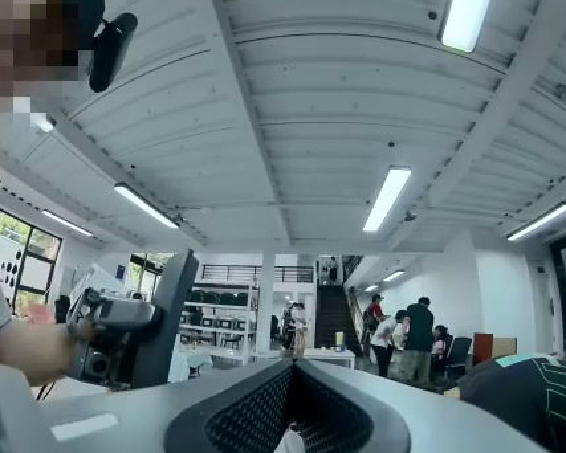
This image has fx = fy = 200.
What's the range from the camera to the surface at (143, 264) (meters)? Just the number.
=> 6.18
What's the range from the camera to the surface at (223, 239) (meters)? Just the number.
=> 4.35
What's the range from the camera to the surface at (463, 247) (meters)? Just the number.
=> 2.84
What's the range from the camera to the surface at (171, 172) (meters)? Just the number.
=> 2.47
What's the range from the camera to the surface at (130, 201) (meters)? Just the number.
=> 3.09
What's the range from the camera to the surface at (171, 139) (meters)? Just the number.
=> 1.98
